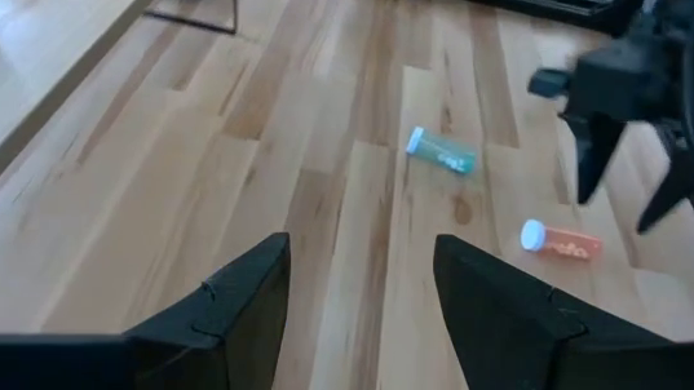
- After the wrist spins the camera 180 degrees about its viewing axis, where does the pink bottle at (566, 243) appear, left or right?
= left
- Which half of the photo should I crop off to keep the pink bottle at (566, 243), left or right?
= left
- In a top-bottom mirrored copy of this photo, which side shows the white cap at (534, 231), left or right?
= right
